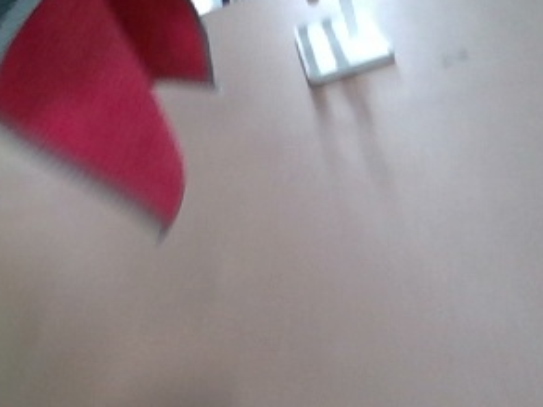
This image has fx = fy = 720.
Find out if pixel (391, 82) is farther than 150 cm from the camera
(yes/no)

no

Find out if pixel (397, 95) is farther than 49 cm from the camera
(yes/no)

yes

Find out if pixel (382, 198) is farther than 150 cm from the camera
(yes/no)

no

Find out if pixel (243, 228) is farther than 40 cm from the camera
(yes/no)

yes

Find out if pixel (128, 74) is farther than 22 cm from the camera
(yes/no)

yes

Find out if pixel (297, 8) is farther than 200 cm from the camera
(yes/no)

no

